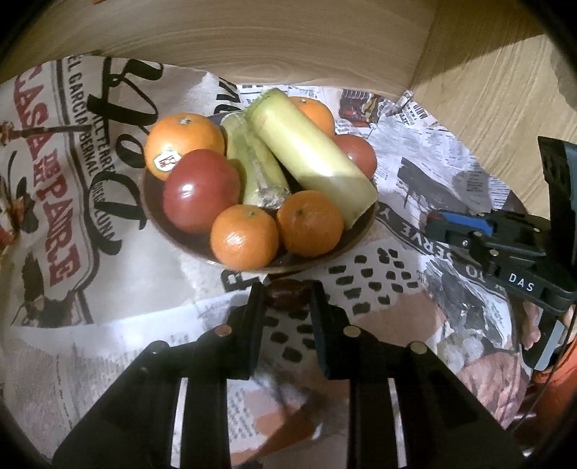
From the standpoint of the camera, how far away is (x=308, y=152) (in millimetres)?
131

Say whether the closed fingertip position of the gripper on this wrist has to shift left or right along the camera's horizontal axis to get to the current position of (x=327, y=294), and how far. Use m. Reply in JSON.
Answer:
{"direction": "right", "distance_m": 0.025}

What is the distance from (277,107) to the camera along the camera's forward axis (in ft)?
0.431

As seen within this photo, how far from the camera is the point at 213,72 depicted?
8.80 inches

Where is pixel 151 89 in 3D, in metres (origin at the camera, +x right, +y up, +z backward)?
(-0.138, 0.143, -0.156)

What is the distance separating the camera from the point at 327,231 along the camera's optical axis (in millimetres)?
114

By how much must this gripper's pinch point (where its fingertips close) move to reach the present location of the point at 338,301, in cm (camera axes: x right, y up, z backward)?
(3.1, -0.9, -0.2)

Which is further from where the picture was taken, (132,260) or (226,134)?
(226,134)

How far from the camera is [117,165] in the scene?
0.550ft

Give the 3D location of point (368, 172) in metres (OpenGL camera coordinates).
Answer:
(0.063, 0.048, -0.164)

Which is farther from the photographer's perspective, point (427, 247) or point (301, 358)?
point (427, 247)

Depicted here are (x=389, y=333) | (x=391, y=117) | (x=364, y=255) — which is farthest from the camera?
(x=391, y=117)

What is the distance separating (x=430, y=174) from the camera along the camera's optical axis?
0.251 m

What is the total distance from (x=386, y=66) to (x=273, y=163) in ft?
1.117

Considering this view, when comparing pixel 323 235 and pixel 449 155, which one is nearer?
pixel 323 235

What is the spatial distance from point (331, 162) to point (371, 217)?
0.053 m

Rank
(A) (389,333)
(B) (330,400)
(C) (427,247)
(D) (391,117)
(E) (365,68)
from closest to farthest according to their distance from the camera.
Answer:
(B) (330,400), (A) (389,333), (C) (427,247), (E) (365,68), (D) (391,117)

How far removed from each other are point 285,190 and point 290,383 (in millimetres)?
110

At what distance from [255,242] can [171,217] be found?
0.165 feet

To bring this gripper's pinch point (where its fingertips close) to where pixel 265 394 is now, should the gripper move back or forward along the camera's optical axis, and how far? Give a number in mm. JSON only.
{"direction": "back", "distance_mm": 37}

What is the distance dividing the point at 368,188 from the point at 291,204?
5.2 cm

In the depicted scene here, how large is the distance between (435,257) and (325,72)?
0.993 ft

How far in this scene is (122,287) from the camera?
4.42 inches

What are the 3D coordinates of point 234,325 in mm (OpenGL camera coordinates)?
(-22, -38, -83)

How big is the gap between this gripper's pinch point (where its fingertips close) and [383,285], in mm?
67

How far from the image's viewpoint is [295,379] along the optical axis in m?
0.100

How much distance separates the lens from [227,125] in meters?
0.166
